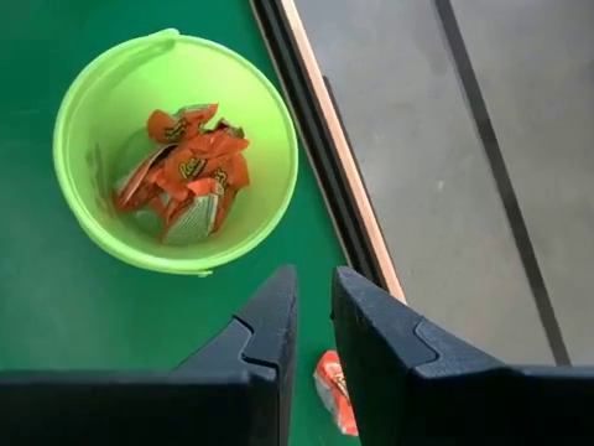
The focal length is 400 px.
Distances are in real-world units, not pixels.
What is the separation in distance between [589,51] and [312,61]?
2.02 metres

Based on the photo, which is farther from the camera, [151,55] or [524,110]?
[524,110]

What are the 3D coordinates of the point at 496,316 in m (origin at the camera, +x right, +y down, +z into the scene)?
(0.754, 0.353, 1.536)

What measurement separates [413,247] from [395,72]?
63.0 centimetres

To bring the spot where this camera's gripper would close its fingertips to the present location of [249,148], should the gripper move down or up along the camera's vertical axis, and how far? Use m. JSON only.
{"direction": "up", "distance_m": 0.076}

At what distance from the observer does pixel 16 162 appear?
0.31 meters

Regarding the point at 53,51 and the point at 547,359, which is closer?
the point at 53,51

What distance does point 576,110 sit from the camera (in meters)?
1.77

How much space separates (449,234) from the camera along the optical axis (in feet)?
4.87

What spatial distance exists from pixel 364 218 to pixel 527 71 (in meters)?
1.69

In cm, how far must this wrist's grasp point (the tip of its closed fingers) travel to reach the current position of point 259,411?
6.7

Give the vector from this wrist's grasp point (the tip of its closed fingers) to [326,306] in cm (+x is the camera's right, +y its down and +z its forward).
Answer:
(2.1, 6.3, 28.1)

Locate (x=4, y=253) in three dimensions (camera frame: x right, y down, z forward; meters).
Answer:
(-0.229, 0.024, 0.305)

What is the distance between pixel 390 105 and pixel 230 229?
126.3cm

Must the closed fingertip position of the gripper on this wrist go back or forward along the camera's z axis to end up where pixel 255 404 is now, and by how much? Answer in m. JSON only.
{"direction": "back", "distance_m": 0.068}

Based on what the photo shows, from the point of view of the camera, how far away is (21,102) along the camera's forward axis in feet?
1.04

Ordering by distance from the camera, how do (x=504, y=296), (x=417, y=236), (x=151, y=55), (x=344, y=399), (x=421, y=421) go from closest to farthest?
(x=421, y=421), (x=151, y=55), (x=344, y=399), (x=417, y=236), (x=504, y=296)

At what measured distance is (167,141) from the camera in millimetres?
328

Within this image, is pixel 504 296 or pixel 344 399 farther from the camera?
pixel 504 296

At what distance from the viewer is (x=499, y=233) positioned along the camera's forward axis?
1570 millimetres

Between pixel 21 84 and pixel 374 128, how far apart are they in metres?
1.22

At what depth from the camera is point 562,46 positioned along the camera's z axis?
5.812 feet

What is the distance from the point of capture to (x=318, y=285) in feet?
1.28

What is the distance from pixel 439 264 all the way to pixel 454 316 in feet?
0.64

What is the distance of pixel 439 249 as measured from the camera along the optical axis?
1.46 meters

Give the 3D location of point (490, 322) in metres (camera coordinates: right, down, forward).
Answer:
(0.724, 0.373, 1.521)

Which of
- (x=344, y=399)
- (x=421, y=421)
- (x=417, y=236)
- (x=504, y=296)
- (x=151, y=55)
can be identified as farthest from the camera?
(x=504, y=296)
